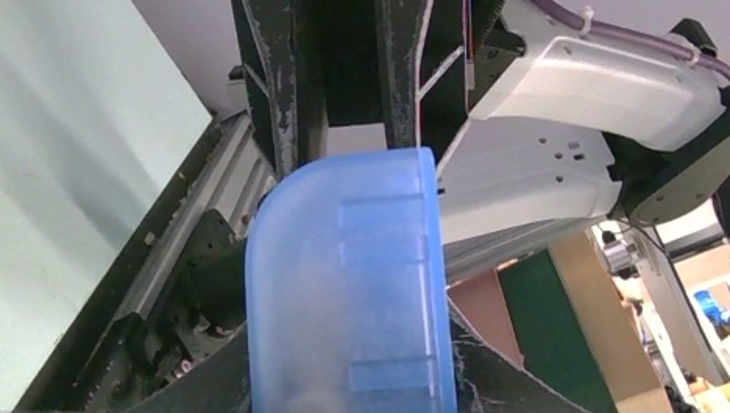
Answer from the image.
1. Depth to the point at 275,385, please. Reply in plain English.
The range from the camera to the point at 275,385 is 7.7 cm.
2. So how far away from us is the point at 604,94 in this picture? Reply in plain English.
The camera sees the point at 604,94 at a depth of 38.3 cm.
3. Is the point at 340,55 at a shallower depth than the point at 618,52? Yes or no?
Yes
